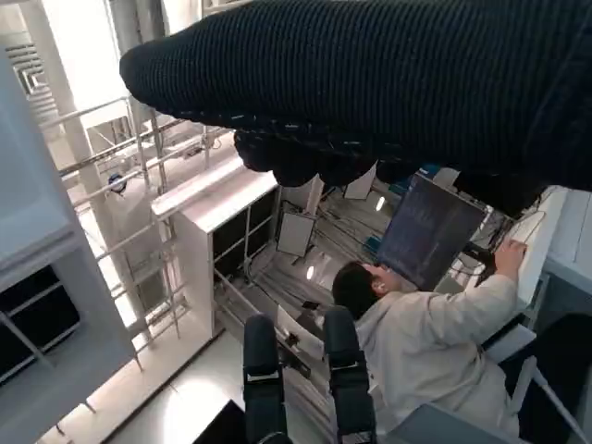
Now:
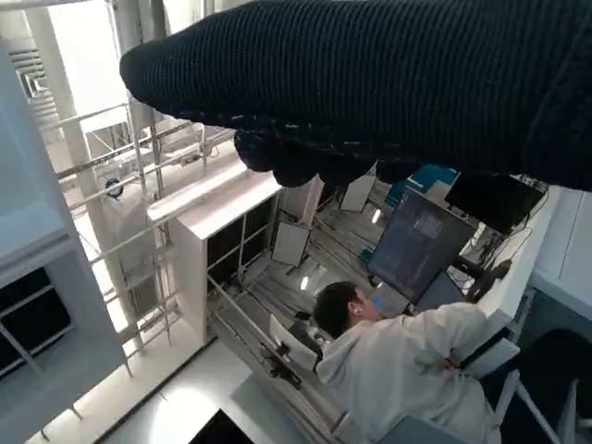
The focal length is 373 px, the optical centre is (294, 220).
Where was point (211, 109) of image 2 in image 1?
on the gripper
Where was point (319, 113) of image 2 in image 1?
on the gripper
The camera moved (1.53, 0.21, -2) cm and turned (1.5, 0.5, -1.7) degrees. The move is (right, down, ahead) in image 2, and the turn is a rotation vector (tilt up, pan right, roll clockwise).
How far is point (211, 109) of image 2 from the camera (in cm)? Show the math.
Same point in image 1: it moves with the camera, so can't triangulate
Estimated depth ~ 8.3 cm
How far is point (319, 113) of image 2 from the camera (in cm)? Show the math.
Same point in image 1: it moves with the camera, so can't triangulate
Estimated depth ~ 7.0 cm
